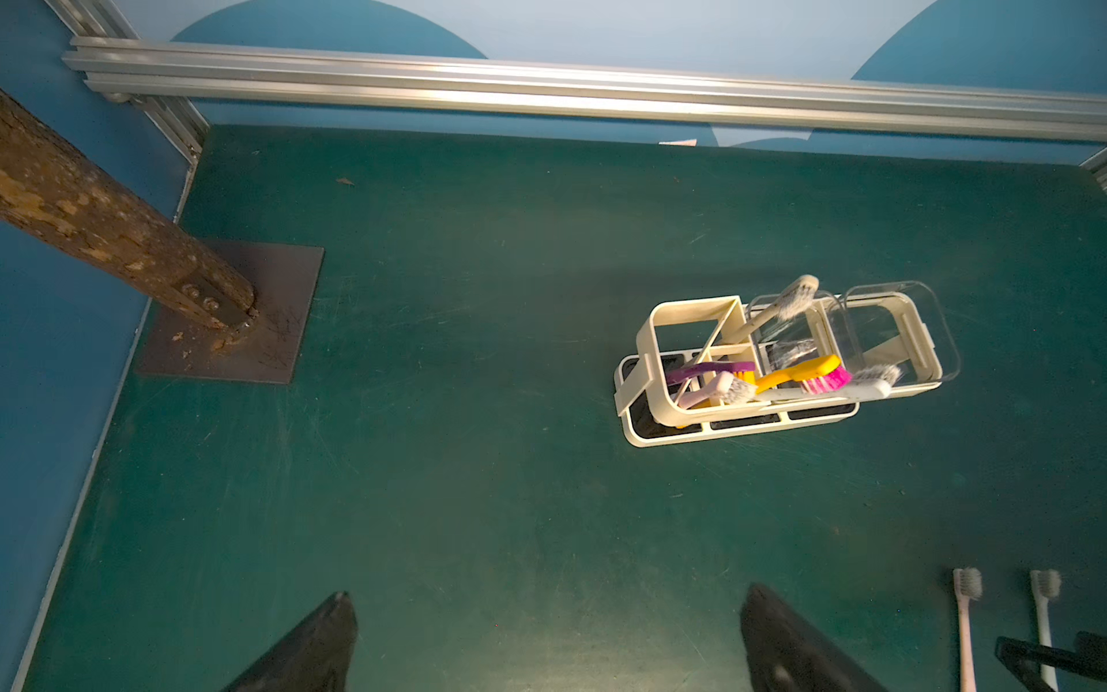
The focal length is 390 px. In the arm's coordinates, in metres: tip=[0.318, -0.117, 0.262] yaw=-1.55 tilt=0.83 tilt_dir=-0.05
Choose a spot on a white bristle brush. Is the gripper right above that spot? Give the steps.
White bristle brush: pixel (793, 301)
Where the gripper would land: (524, 551)
Gap right in the image ≈ 0.193 m
Gap up in the image ≈ 0.163 m
Image right, in the arm's axes = (cos(yaw), sin(yaw)) = (cos(-1.55), sin(-1.55)) = (0.021, -1.000)
Image up, in the arm's axes = (-sin(yaw), cos(yaw)) = (1.000, 0.021)
Move = gap right * image right + gap up * image up = 0.193 * (0.021, -1.000) + 0.163 * (1.000, 0.021) = (0.167, -0.190) m
New position = tip + move = (0.318, -0.117) + (0.167, -0.190) = (0.485, -0.307) m
Distance to move = sqrt(0.167^2 + (-0.190)^2) = 0.253 m
Lined up (within 0.02 m)? 0.253 >= 0.02, so no
